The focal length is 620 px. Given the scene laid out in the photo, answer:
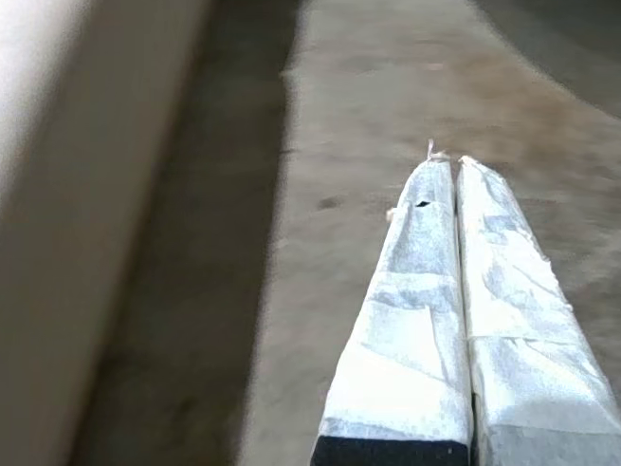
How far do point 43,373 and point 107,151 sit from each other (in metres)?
0.187

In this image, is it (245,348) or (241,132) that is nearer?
(245,348)

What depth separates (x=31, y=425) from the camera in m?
0.472

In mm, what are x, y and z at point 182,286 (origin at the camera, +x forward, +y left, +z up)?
(797, 157, -66)

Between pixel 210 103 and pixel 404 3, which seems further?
pixel 404 3

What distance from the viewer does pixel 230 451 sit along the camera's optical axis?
691 millimetres

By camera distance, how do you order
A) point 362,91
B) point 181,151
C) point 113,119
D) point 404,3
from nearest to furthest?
1. point 113,119
2. point 181,151
3. point 362,91
4. point 404,3

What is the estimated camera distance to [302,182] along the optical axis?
883 millimetres

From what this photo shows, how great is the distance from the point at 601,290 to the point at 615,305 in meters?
0.026

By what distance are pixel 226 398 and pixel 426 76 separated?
60.0 centimetres

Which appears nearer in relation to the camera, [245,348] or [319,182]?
[245,348]

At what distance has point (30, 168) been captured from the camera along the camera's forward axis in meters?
0.410

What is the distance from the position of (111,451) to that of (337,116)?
0.549 metres

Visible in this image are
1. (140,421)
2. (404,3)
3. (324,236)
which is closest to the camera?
(140,421)

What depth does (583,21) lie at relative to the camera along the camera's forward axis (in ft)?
3.565

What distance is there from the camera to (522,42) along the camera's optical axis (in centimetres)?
105.1

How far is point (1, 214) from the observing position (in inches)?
15.07

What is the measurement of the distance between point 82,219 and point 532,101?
744 millimetres

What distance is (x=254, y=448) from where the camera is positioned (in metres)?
0.691

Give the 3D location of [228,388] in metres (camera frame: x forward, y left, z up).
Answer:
(0.728, 0.092, -0.178)

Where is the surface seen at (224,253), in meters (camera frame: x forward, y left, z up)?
(0.822, 0.110, -0.027)

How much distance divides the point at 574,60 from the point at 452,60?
0.223 meters

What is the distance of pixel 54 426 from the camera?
51.5 centimetres
